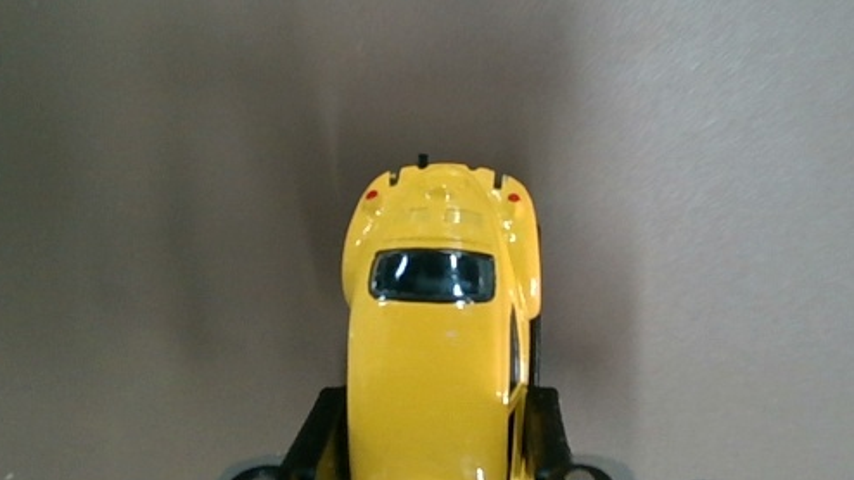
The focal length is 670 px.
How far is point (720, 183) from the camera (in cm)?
16.5
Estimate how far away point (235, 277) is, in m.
0.18
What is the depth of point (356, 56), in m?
0.17
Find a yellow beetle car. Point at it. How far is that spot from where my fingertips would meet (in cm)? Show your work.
Where the fingertips would meet: pixel (437, 424), depth: about 16.4 cm
Yellow beetle car: pixel (441, 251), depth: about 14.0 cm
Forward = object depth - fingertip depth = 14.0 - 16.4 = -2.4 cm
Right of the fingertips: about 0.3 cm
Down from the fingertips: about -4.6 cm
Total distance = sqrt(forward^2 + right^2 + down^2) = sqrt((-2.4)^2 + 0.3^2 + (-4.6)^2) = 5.2 cm
